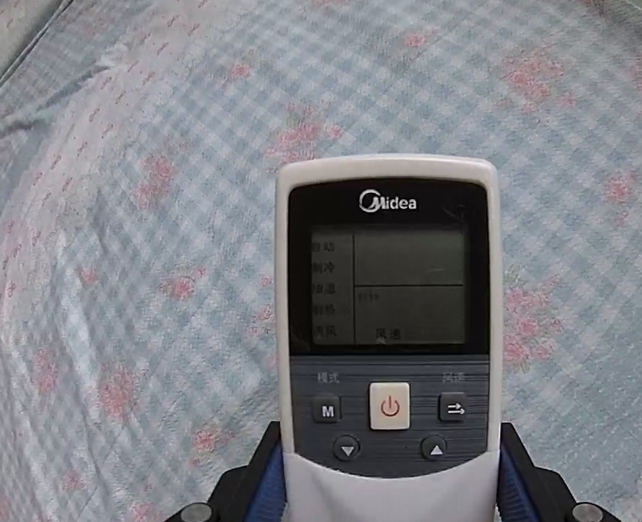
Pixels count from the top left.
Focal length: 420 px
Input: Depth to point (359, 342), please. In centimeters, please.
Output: 9.7
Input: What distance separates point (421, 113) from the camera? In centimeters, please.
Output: 24.1
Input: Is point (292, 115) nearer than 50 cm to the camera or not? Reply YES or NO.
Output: YES
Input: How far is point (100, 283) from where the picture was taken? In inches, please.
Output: 11.7
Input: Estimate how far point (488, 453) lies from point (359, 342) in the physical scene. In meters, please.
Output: 0.043
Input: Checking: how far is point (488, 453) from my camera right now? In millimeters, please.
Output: 88
